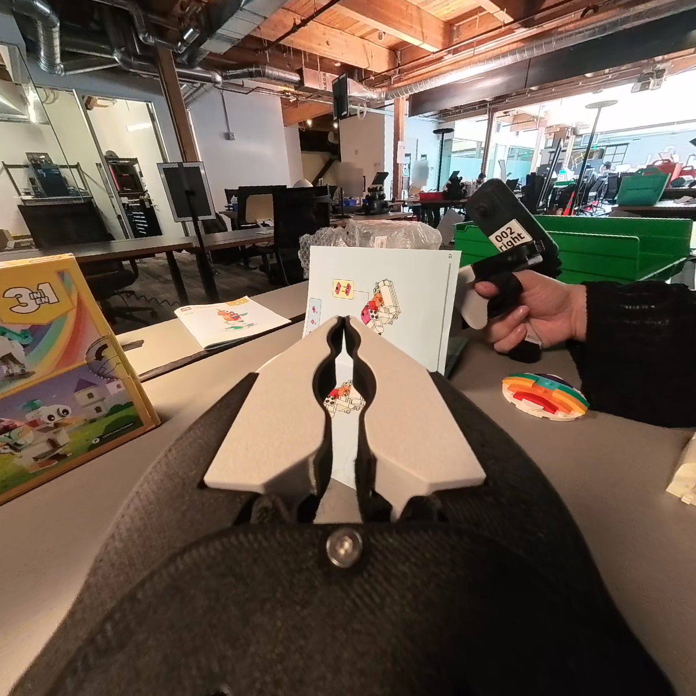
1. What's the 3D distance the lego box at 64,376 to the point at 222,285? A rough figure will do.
About 377 cm
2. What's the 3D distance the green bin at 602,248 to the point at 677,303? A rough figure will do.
About 18 cm
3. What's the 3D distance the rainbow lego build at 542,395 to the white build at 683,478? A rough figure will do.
About 9 cm
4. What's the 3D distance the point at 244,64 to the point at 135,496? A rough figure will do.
About 666 cm
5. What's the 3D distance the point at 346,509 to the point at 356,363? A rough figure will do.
About 12 cm
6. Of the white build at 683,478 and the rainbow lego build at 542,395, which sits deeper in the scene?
The rainbow lego build
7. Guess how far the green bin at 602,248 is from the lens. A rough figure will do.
About 38 cm
